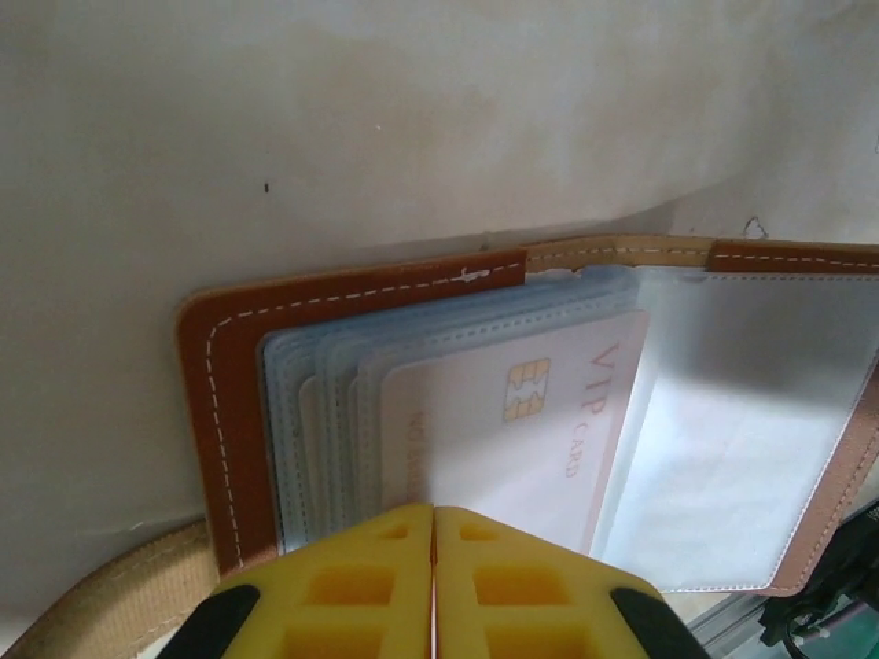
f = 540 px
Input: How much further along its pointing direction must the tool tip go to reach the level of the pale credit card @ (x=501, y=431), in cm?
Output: Approximately 0.8 centimeters
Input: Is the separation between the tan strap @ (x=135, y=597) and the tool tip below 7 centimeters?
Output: Yep
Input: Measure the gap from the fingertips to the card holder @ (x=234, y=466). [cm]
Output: Approximately 3.6 centimeters
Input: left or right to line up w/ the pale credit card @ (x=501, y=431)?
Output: Right
